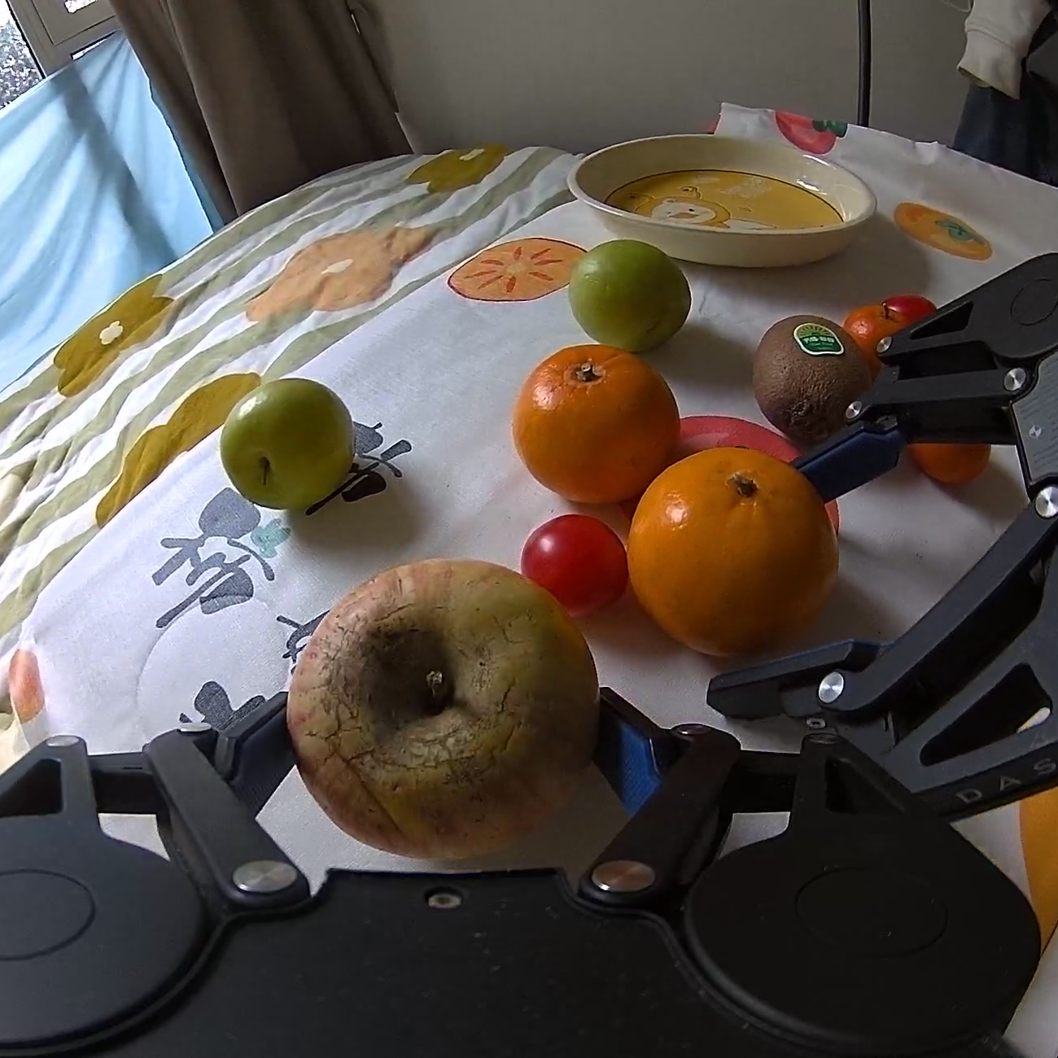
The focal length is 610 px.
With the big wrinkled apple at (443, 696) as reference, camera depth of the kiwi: farther.
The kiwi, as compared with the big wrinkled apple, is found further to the right in the image.
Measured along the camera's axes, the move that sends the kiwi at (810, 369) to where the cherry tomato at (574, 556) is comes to 92 mm to the left, 67 mm down and 7 mm back.
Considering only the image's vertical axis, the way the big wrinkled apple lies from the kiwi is down.
